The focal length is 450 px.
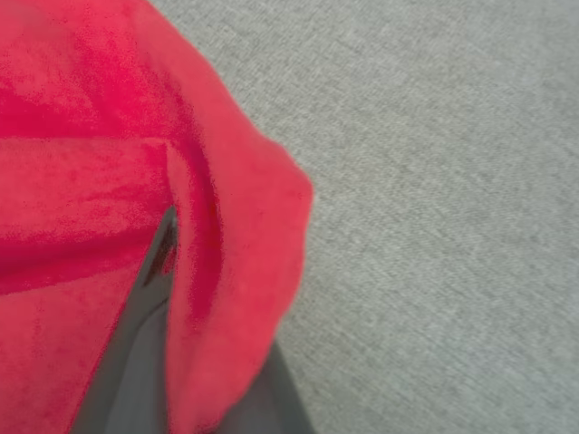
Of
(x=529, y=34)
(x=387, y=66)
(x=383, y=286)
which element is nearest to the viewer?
(x=383, y=286)

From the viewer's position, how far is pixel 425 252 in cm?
16.5

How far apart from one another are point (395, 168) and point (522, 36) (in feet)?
0.29

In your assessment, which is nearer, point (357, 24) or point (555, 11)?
point (357, 24)

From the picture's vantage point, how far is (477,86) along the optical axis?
0.19m

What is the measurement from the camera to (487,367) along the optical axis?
162 millimetres

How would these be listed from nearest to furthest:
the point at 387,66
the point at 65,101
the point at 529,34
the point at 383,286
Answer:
the point at 65,101 < the point at 383,286 < the point at 387,66 < the point at 529,34

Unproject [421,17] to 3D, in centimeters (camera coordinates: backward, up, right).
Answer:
(-19.0, 8.1, 5.3)

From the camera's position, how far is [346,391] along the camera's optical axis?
0.15 metres

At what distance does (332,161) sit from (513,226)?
6.6 cm

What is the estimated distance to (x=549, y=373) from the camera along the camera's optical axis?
16.8cm

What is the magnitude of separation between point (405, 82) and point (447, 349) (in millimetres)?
95

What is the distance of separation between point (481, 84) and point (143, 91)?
13.3cm

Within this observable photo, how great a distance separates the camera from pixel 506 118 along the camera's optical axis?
0.19 m

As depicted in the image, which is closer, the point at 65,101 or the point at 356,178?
the point at 65,101

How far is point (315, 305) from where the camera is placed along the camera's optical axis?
151 mm

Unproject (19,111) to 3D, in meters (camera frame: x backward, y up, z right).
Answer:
(-0.116, 0.031, -0.080)

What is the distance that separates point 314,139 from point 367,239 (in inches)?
1.51

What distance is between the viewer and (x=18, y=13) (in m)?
0.12

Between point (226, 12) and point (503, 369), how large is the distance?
0.15 meters

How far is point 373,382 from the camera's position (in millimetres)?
151

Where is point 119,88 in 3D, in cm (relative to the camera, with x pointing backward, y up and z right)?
(-12.1, 3.8, -4.9)

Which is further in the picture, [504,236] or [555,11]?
[555,11]
